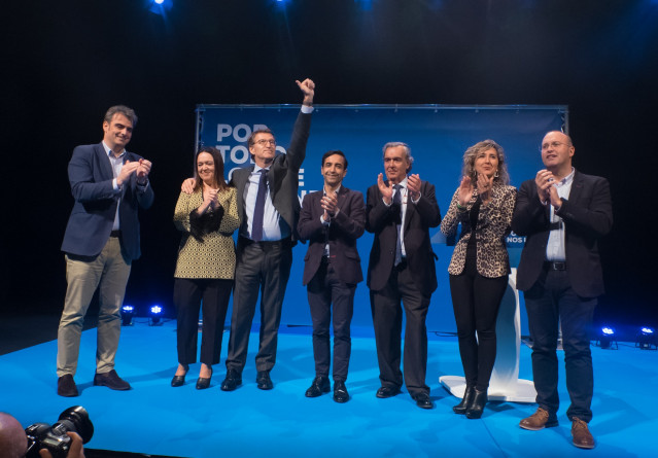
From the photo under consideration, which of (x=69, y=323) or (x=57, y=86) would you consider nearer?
(x=69, y=323)

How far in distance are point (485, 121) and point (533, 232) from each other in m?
2.80

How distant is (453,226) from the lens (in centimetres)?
301

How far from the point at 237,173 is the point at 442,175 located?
264cm

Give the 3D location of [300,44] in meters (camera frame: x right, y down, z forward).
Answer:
(-0.35, -2.22, 5.63)

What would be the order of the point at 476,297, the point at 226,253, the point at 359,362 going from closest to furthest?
the point at 476,297 < the point at 226,253 < the point at 359,362

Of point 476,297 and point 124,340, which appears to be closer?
point 476,297

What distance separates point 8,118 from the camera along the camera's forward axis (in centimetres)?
595

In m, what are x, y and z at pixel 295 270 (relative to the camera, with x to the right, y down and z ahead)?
(-0.39, 0.47, 5.32)

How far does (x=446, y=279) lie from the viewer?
5.20 metres

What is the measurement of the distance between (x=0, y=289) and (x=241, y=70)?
177 inches

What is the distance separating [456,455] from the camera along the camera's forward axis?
225cm

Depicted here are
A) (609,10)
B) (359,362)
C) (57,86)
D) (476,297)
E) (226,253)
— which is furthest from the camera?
(57,86)

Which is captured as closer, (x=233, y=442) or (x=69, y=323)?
(x=233, y=442)

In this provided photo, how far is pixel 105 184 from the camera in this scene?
10.1 ft

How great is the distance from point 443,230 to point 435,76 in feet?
10.5

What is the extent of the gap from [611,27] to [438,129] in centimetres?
217

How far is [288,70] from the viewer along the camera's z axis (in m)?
5.75

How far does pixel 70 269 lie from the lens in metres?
3.15

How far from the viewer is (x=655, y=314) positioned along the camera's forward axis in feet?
17.1

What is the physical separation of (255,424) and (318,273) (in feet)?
3.45

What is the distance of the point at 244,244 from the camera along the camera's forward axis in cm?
337

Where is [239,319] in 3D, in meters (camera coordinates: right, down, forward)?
(-0.63, 0.64, 3.31)
